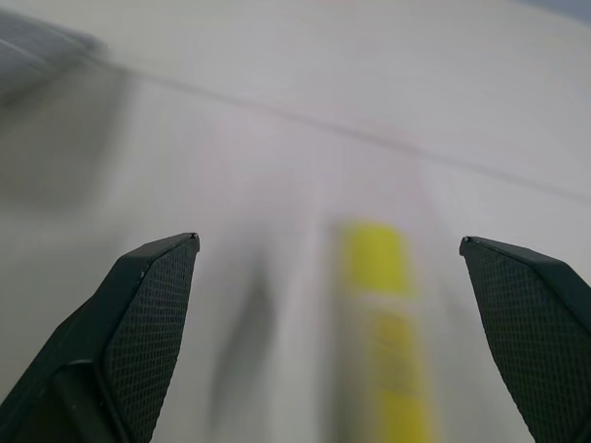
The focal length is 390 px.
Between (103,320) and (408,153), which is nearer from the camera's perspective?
(103,320)

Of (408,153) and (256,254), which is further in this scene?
(408,153)

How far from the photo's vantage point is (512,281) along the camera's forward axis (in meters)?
0.080

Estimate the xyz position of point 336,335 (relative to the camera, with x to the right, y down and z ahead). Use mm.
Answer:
(15, 42, 141)

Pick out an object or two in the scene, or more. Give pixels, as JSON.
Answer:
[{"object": "yellow highlighter", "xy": [378, 279]}]

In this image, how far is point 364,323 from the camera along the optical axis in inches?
5.68

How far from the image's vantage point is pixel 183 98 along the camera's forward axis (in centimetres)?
22.0

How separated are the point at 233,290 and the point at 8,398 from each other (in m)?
0.095

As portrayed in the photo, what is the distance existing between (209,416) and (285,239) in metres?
0.076

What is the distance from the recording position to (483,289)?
9.2 cm

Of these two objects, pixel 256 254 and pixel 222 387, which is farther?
pixel 256 254

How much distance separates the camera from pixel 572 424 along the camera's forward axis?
0.062 metres

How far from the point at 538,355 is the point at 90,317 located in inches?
3.11

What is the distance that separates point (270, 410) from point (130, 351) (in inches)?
2.84

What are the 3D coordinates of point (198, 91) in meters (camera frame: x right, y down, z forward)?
(-0.058, -0.078, 0.228)

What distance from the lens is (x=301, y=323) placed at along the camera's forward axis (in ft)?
0.468

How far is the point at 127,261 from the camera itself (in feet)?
0.236

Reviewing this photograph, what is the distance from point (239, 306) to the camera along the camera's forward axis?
14.2cm
